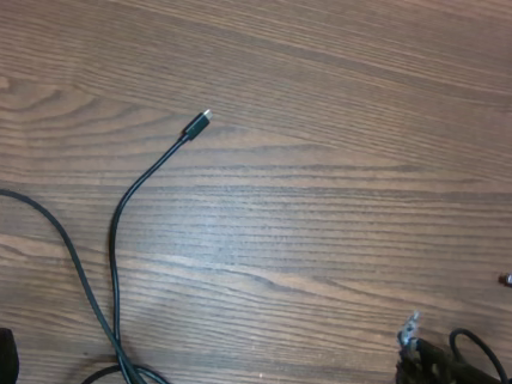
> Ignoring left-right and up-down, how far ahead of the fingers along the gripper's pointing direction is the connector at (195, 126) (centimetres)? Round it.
26 cm
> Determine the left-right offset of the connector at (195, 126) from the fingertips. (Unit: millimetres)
16 mm to the left
